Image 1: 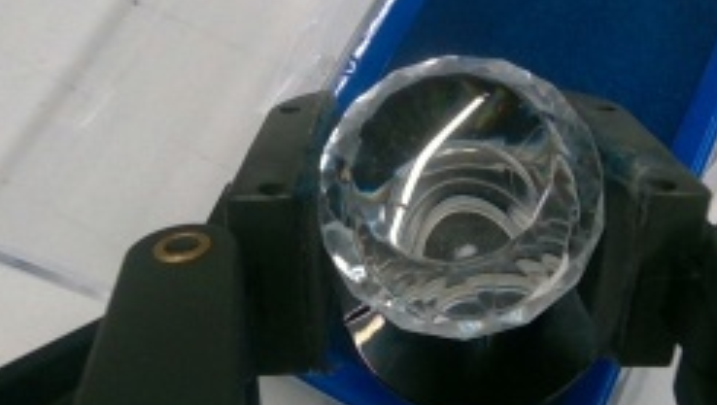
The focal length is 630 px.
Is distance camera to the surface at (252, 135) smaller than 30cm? yes
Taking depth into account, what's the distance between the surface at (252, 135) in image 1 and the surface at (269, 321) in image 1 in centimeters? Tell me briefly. Around 8.5cm.
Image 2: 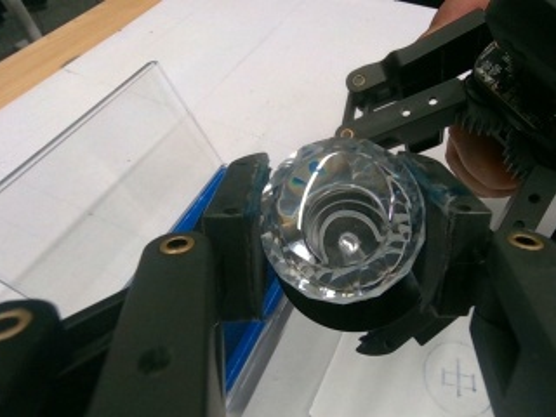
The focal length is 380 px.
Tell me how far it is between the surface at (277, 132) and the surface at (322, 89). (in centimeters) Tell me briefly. Around 7.1cm.
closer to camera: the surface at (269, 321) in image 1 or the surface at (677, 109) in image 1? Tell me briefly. The surface at (269, 321) in image 1 sits closer.
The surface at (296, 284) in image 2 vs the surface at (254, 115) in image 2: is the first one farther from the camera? no
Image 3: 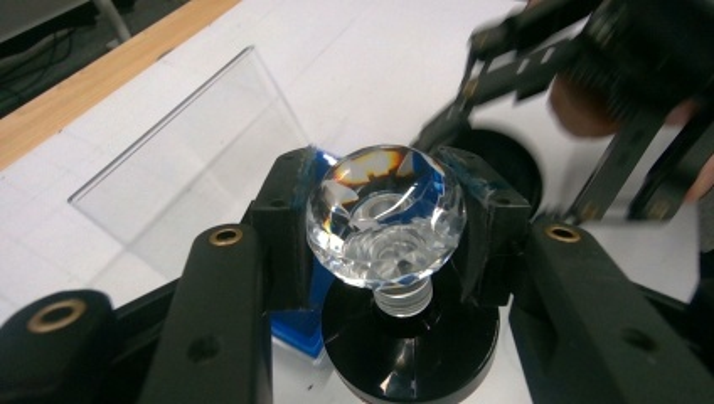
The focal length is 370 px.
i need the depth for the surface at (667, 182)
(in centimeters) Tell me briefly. I'd estimate 14.3cm.
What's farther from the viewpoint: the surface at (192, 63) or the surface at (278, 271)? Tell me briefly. The surface at (192, 63) is deeper.
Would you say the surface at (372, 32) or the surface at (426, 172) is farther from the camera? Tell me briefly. That's the surface at (372, 32).
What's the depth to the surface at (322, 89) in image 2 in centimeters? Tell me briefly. Approximately 35.0cm.
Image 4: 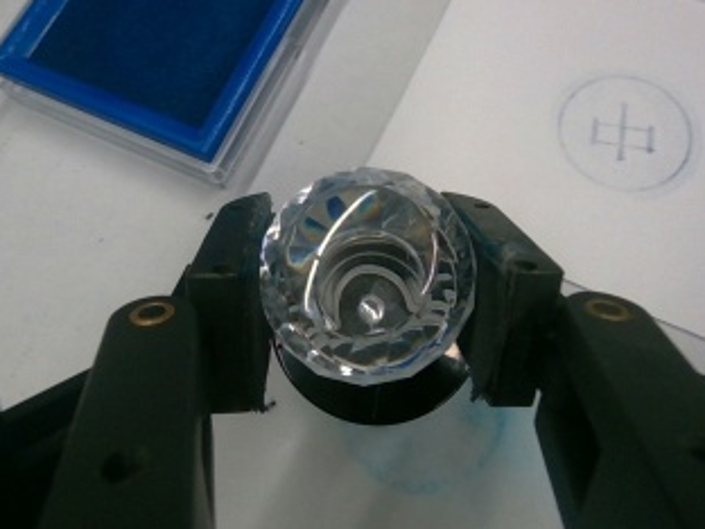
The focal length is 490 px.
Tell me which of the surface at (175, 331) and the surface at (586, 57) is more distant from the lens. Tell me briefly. That's the surface at (586, 57).
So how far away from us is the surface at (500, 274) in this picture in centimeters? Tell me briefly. Looks like 8.6cm.
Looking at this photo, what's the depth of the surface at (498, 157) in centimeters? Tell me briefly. Approximately 15.3cm.
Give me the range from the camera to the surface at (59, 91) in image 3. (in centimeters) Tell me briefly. Its depth is about 38.7cm.
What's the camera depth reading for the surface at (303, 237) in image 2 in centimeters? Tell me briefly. About 9.3cm from the camera.
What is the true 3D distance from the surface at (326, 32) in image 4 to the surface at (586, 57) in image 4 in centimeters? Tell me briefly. Around 8.5cm, point to point.
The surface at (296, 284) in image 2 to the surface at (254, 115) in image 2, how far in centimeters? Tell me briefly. Just about 26.4cm.
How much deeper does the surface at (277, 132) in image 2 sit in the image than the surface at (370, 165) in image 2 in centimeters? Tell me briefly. Just about 22.3cm.
